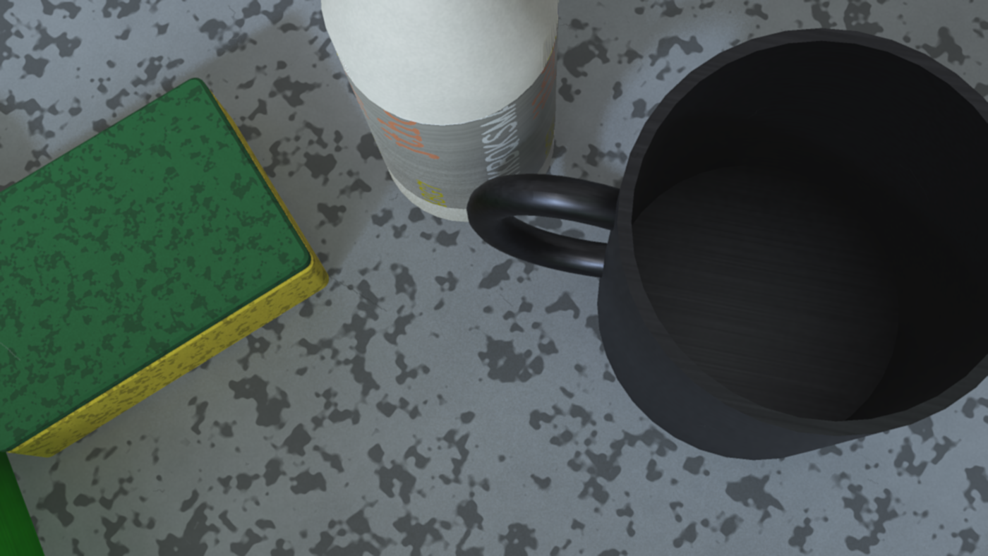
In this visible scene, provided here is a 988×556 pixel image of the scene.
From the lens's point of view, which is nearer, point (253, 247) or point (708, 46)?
point (253, 247)

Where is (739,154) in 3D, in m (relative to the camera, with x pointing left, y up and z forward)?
(-0.070, 0.036, 0.333)

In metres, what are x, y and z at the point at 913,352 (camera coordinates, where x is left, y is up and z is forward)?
(-0.112, -0.020, 0.308)

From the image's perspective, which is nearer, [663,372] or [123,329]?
[663,372]

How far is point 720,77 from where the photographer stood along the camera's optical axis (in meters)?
0.263

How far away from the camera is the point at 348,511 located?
333 millimetres

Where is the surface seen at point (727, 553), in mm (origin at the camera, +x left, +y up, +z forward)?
(-66, -77, 326)

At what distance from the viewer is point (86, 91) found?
1.190 ft

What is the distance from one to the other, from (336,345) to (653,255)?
0.318 ft

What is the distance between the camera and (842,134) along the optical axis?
0.304 m

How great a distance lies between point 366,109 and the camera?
0.280 m

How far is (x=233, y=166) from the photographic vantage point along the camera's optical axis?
12.59 inches

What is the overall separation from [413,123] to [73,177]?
0.370 ft

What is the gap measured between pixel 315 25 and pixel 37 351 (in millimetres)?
130

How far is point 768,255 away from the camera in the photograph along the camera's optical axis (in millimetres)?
339

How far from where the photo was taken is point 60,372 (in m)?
0.310

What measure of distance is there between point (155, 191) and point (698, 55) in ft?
0.546

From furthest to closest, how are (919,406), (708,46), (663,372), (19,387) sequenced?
(708,46) > (19,387) > (663,372) > (919,406)

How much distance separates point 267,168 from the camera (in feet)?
1.164

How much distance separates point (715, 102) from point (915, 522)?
136mm

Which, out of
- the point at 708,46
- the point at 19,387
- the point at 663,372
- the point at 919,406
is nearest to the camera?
the point at 919,406

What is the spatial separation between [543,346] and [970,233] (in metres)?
0.122

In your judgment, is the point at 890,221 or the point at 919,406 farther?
the point at 890,221
